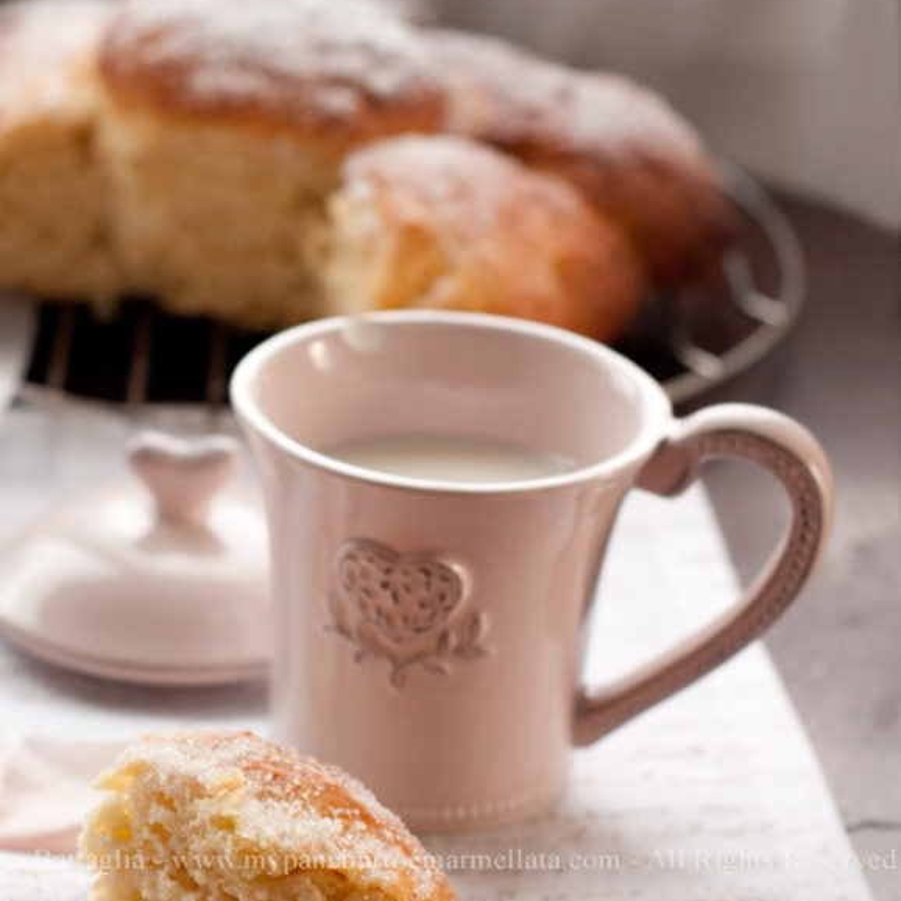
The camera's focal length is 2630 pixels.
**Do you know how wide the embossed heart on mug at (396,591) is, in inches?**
1.0 in

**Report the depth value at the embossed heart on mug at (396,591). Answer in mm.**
549 mm

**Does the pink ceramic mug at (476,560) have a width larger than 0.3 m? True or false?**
false

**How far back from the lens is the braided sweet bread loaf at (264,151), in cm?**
82.5 cm

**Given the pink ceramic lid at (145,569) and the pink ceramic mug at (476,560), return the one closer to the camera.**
the pink ceramic mug

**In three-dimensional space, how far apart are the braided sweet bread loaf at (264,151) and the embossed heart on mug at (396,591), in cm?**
30.9 cm

